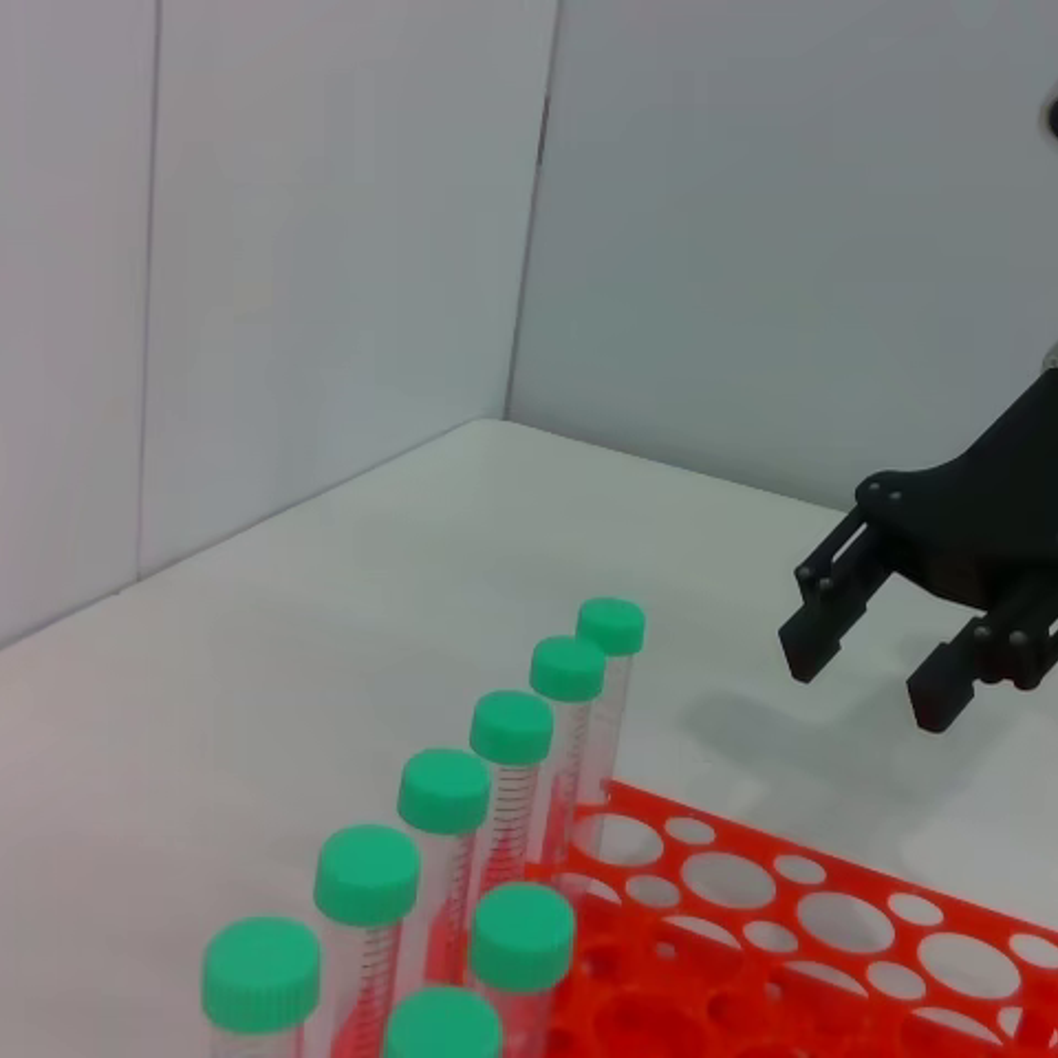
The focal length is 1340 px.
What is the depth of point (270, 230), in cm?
65.9
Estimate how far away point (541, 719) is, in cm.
34.6
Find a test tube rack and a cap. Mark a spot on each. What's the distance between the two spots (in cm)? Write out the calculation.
Test tube rack: at (737, 915), depth ~ 38.9 cm
Cap: at (263, 959), depth ~ 24.4 cm
Offset across the image ~ 10.1 cm
Depth offset = 38.9 - 24.4 = 14.5 cm
Total distance = sqrt(offset across the image**2 + depth offset**2) = sqrt(10.1**2 + 14.5**2) = 17.7 cm
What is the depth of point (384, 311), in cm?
78.8
